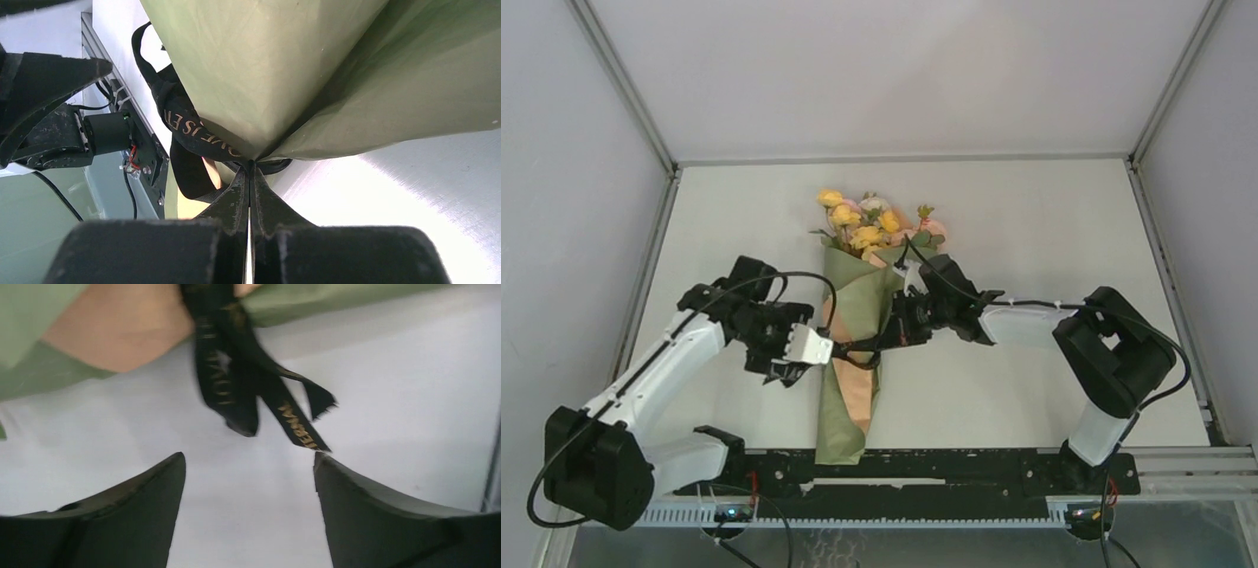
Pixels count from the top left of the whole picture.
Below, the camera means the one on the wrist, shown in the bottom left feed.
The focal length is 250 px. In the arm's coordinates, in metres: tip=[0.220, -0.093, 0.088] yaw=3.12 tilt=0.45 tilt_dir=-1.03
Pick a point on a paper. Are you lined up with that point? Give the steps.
Paper: pixel (35, 308)
Spot straight below the gripper: (273, 404)
Gap right in the picture ≈ -0.098 m
Gap up in the picture ≈ 0.081 m
Picture right, in the arm's axes = (cos(yaw), sin(yaw)) = (cos(3.12), sin(3.12)) = (-1.000, 0.022)
Picture up, in the arm's axes = (-sin(yaw), cos(yaw)) = (-0.022, -1.000)
Move = gap right · picture right + gap up · picture up = -0.098 · (-1.000, 0.022) + 0.081 · (-0.022, -1.000) = (0.096, -0.083) m
New position = tip + move = (0.220, -0.093) + (0.096, -0.083) = (0.316, -0.176) m
Distance to move = √(0.096² + (-0.083)²) = 0.127 m
Lined up (within 0.02 m)? 0.127 ≥ 0.02, so no
